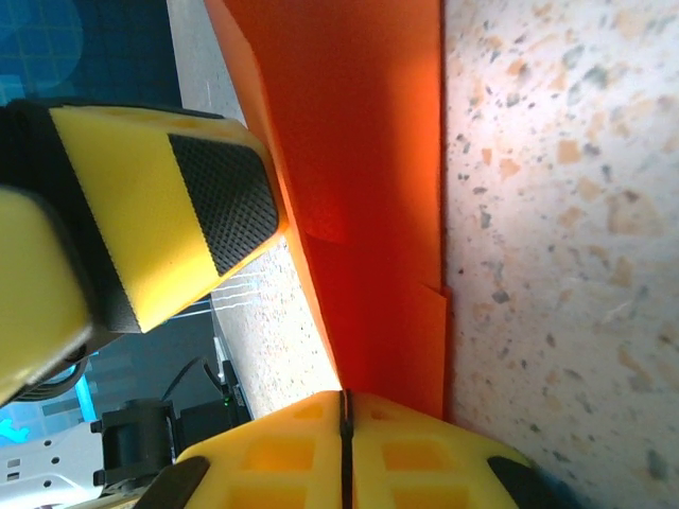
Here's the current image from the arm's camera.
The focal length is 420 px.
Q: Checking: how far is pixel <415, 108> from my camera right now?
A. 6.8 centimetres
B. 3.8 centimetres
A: A. 6.8 centimetres
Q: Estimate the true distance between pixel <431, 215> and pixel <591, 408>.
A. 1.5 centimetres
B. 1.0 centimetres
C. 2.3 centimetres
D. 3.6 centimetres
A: D. 3.6 centimetres
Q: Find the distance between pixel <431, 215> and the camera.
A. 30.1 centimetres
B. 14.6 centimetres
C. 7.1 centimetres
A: C. 7.1 centimetres
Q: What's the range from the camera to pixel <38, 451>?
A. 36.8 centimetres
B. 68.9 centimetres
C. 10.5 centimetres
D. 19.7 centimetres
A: A. 36.8 centimetres
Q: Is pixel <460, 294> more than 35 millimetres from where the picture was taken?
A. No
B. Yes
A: B. Yes
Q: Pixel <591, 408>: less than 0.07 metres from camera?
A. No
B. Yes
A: B. Yes
